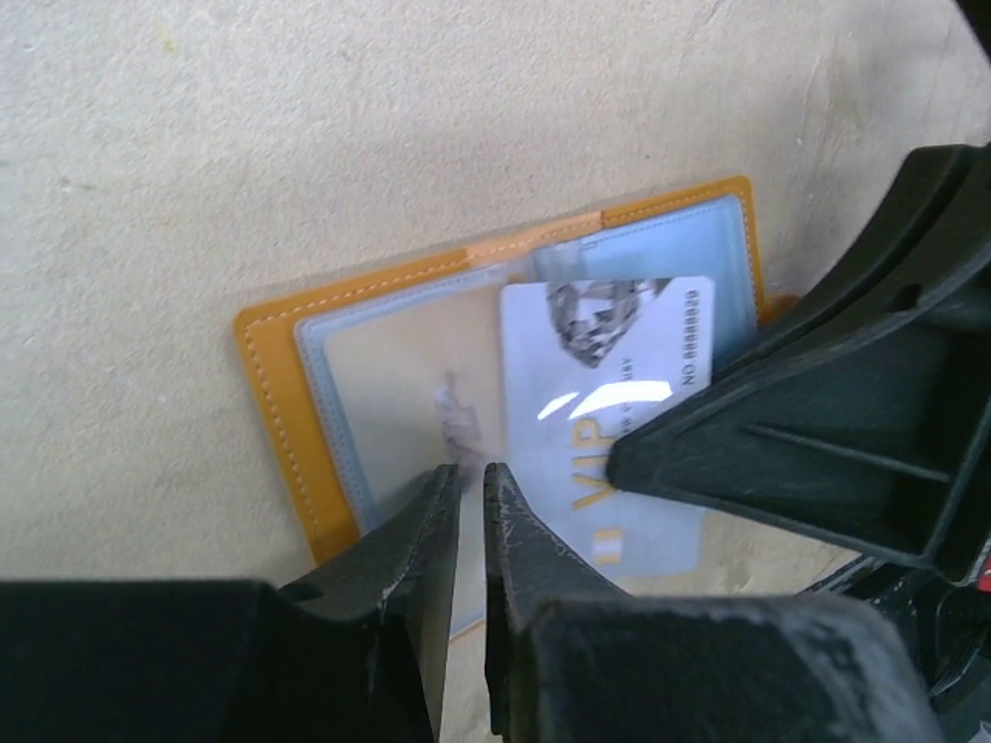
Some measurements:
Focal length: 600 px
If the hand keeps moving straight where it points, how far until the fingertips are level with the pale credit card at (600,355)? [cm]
2.8 centimetres
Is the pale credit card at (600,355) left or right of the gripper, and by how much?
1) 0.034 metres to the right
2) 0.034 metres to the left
1)
